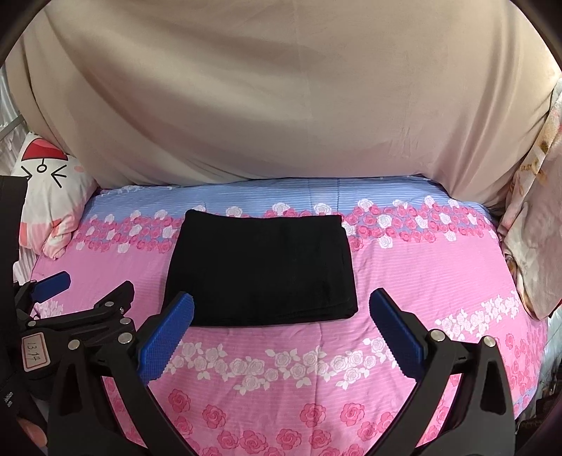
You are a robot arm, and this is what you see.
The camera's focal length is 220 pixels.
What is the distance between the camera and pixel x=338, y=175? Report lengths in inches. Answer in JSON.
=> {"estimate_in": 18.7}
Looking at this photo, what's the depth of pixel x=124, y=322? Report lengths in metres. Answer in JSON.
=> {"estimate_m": 0.089}
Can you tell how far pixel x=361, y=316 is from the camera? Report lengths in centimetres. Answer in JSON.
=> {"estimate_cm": 31.0}
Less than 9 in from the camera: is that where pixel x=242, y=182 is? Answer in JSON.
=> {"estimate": false}
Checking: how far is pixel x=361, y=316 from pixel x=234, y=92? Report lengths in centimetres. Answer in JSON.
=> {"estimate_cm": 40.3}
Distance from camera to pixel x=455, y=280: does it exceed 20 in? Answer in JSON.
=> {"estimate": false}
